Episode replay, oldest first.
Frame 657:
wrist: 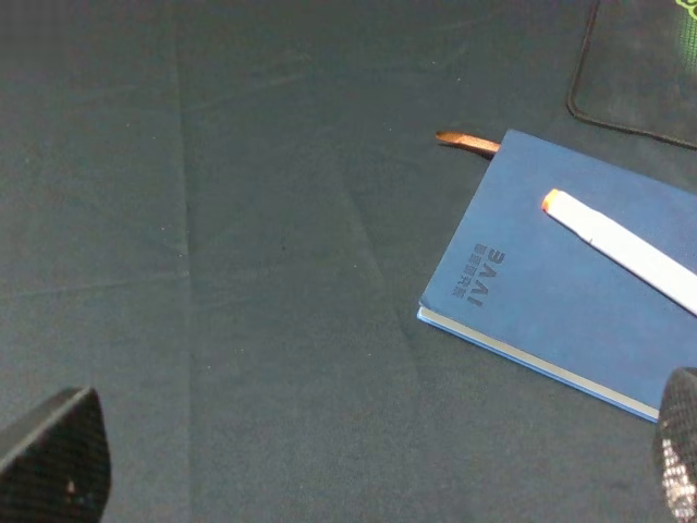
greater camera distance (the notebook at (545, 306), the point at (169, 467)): the notebook at (545, 306)
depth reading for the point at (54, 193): 440 millimeters
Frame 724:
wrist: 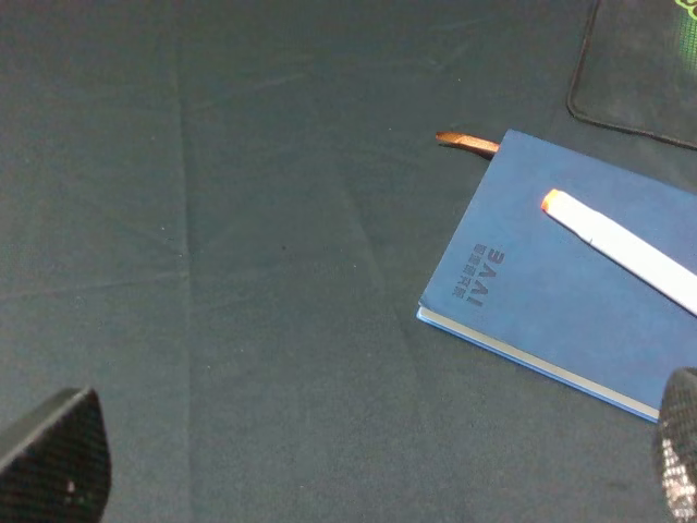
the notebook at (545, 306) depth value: 377 millimeters
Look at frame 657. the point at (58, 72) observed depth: 498 millimeters
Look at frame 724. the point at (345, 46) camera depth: 515 millimeters
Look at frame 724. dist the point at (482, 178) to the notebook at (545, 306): 97 millimeters
